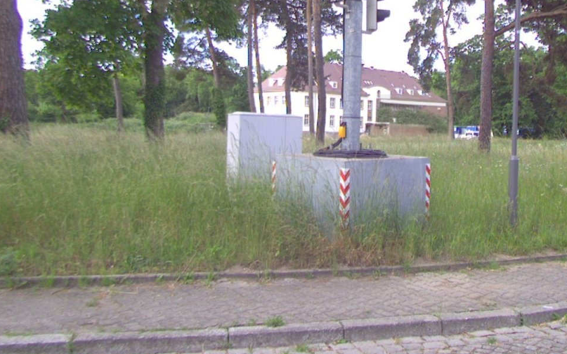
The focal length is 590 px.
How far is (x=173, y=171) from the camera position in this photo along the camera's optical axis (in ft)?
22.7

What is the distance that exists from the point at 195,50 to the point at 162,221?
56.0m

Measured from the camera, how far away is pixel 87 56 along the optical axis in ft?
54.6

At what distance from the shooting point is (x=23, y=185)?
22.0ft

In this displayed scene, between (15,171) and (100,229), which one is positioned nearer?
(100,229)

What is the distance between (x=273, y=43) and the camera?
6025 cm

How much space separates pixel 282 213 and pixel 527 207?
10.9 feet

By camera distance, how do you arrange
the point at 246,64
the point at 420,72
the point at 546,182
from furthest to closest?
the point at 420,72 → the point at 246,64 → the point at 546,182

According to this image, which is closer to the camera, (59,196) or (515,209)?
(59,196)

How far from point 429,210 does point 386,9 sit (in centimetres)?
246

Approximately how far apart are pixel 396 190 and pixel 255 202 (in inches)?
61.9

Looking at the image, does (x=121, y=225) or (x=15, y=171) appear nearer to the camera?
(x=121, y=225)

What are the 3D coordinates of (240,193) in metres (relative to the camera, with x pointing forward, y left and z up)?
(6.70, 0.47, -0.17)

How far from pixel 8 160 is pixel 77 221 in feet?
5.80

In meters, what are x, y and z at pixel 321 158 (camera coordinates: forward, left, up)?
(6.60, -0.44, 0.20)

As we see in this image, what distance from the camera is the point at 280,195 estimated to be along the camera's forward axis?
6.53 m

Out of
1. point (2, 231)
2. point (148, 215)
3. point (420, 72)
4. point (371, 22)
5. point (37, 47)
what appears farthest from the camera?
point (420, 72)

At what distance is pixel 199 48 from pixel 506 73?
44.1 meters

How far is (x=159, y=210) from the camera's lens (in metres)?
6.48

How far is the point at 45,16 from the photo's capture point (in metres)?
15.9

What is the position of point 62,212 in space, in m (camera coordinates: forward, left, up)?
(6.31, 2.25, -0.34)

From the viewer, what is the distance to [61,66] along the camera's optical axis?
18.3 m

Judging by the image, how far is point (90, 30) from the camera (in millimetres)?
19697
